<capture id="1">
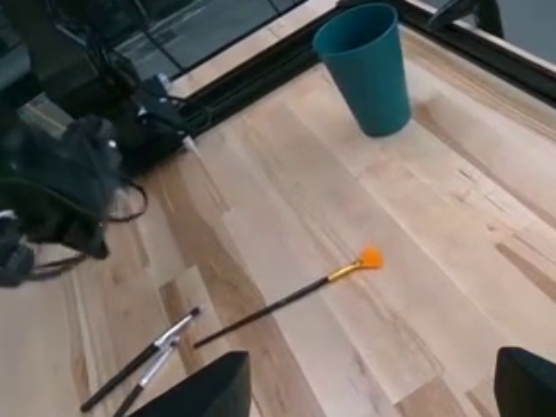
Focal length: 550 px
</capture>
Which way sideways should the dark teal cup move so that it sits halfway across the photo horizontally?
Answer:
left
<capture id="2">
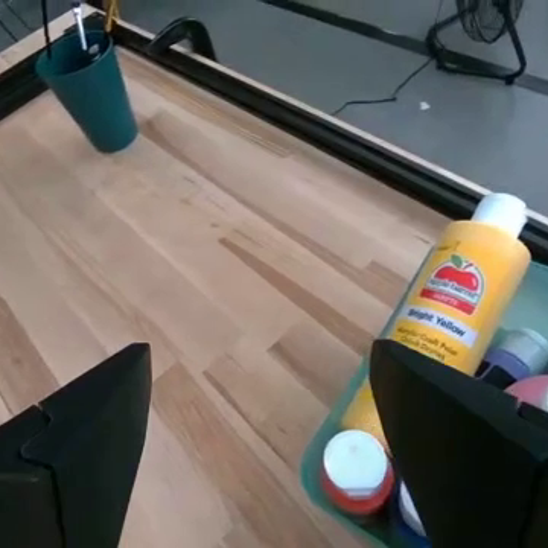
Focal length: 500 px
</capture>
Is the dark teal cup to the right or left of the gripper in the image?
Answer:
left
